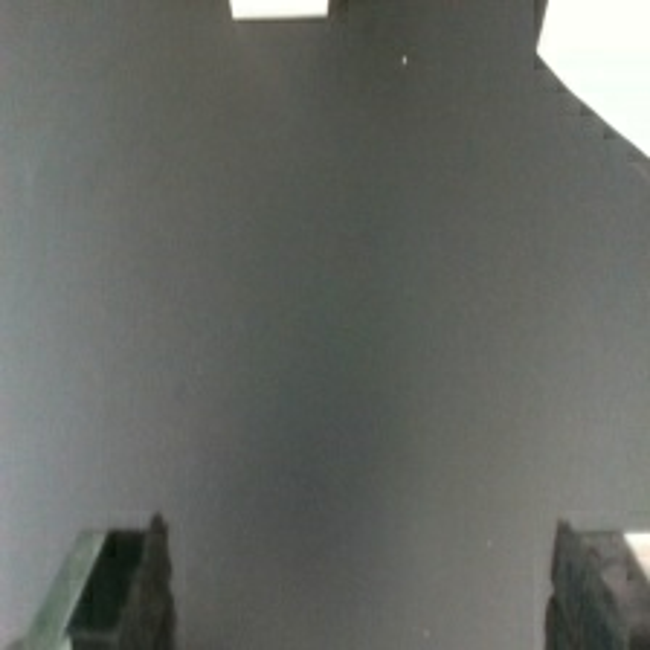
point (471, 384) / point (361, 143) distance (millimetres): 57
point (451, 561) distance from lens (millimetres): 143
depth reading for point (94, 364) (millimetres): 138
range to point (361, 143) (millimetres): 150
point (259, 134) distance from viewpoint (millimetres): 147
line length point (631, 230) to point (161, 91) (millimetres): 156
